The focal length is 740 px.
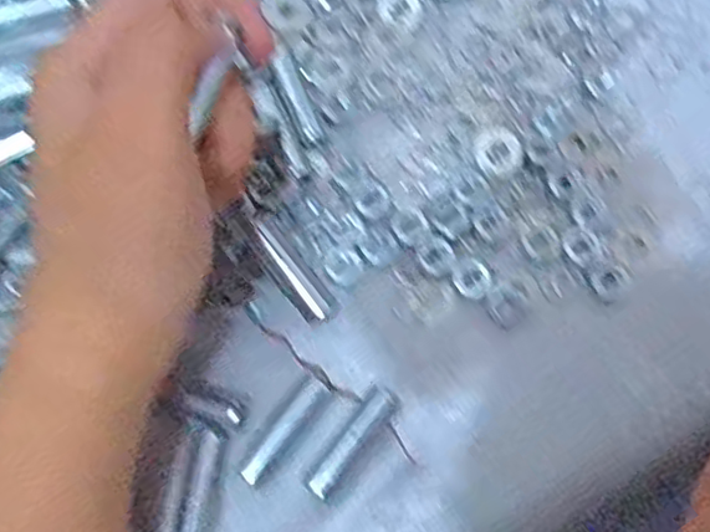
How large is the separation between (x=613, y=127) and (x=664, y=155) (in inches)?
0.82

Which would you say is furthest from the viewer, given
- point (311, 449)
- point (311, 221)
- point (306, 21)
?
point (306, 21)

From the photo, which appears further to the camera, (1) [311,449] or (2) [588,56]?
(2) [588,56]

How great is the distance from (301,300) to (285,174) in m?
0.049

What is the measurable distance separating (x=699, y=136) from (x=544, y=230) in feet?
0.230

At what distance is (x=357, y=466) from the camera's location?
0.781ft

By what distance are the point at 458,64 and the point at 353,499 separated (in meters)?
0.166

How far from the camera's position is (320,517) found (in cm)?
23.6

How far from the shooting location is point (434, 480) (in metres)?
0.237

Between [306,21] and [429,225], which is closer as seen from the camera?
[429,225]

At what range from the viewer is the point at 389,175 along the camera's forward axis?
0.889 feet

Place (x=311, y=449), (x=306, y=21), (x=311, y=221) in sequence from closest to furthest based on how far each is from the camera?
(x=311, y=449), (x=311, y=221), (x=306, y=21)

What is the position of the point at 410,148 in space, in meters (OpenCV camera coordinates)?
(0.021, -0.044, 0.276)

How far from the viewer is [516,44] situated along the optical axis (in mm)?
287

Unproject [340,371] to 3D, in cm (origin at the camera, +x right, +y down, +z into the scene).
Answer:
(-0.5, 3.5, 25.0)

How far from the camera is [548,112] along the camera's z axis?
0.899ft

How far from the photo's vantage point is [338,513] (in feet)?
0.773

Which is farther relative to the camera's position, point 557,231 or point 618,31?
point 618,31

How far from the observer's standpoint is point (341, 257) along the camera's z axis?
261mm

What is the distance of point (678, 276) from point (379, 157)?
113 mm

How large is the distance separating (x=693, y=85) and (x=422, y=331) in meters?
0.140

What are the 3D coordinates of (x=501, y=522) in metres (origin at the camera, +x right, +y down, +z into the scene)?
(0.048, 0.084, 0.240)

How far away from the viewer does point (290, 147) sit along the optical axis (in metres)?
0.272
